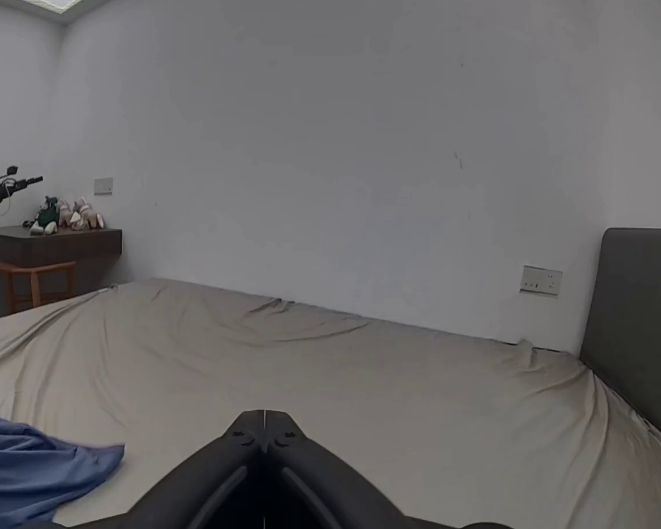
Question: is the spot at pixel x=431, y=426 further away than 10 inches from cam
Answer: Yep

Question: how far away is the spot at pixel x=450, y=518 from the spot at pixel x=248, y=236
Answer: I'd say 124.8 centimeters.

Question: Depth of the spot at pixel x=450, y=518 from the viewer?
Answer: The camera is 36.0 centimeters from the spot at pixel x=450, y=518.

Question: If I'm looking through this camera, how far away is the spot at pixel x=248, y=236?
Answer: 137.8 centimeters, roughly.

